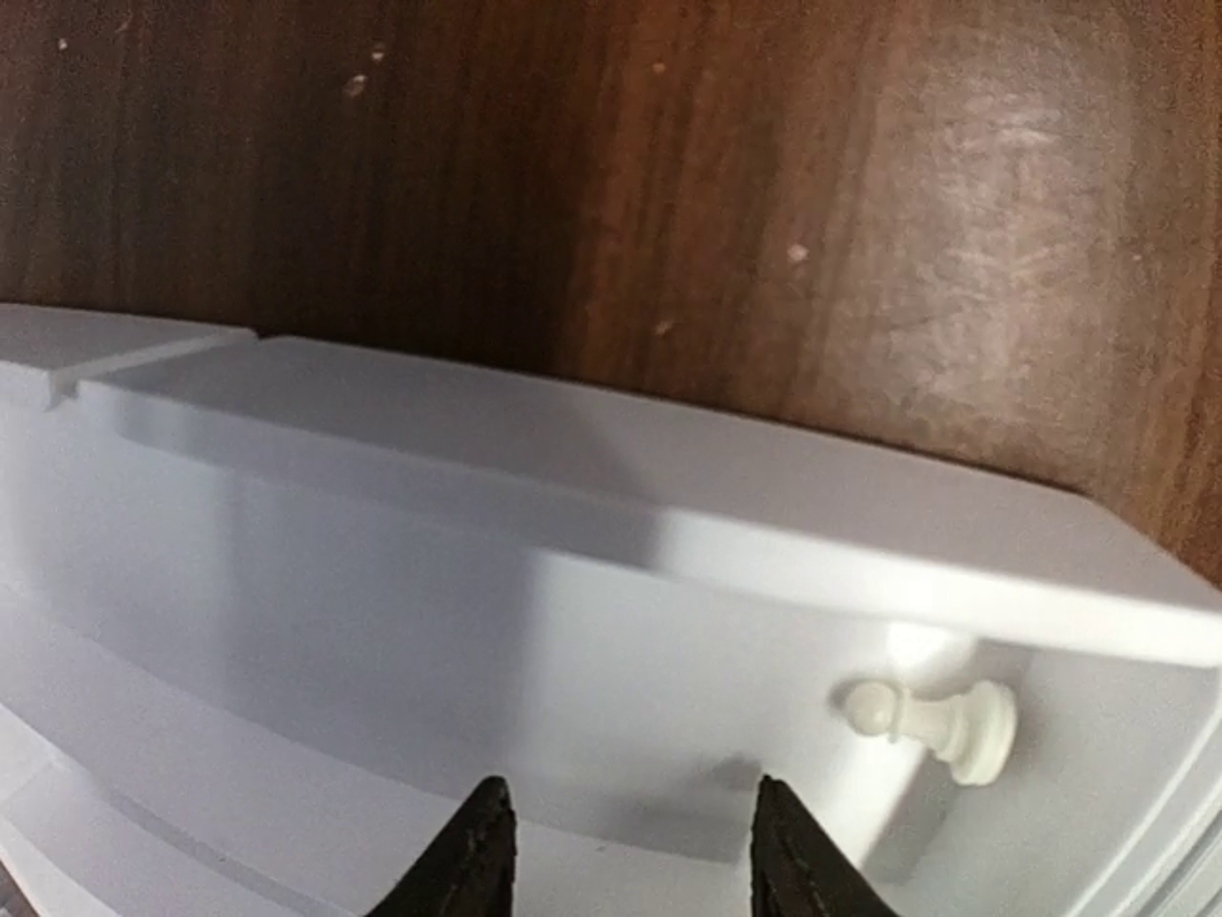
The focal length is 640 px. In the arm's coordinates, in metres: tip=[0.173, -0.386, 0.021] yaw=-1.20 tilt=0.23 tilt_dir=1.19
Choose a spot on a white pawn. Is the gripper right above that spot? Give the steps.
White pawn: pixel (969, 726)
Going straight down, the gripper lands at: (643, 778)
Gap right in the image ≈ 0.051 m
Gap up in the image ≈ 0.016 m
Image right, in the arm's axes = (cos(yaw), sin(yaw)) = (cos(-1.20), sin(-1.20)) = (0.362, -0.932)
Image up, in the arm's axes = (-sin(yaw), cos(yaw)) = (0.932, 0.362)
Move = gap right · image right + gap up · image up = 0.051 · (0.362, -0.932) + 0.016 · (0.932, 0.362) = (0.033, -0.042) m
Target = tip + move = (0.173, -0.386) + (0.033, -0.042) = (0.206, -0.428) m
Distance to move = √(0.033² + (-0.042)²) = 0.053 m
Lined up (within 0.02 m)? 0.053 ≥ 0.02, so no
